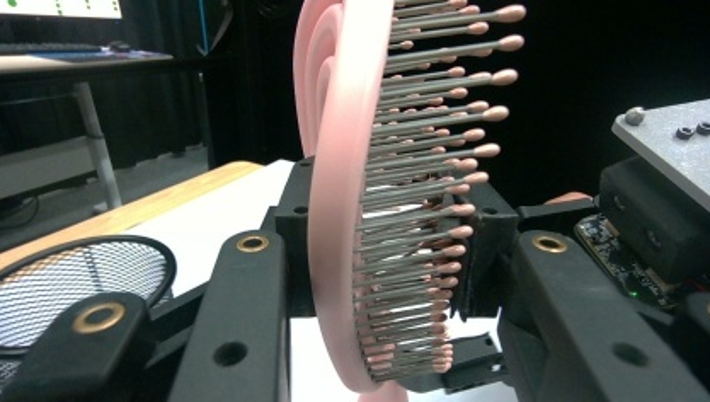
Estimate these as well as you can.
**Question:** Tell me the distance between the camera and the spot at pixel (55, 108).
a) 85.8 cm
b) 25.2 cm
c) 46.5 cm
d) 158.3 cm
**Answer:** d)

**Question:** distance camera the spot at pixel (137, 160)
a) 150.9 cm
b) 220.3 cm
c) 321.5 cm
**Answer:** b)

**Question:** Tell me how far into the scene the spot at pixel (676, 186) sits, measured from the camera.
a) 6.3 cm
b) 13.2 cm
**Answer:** b)

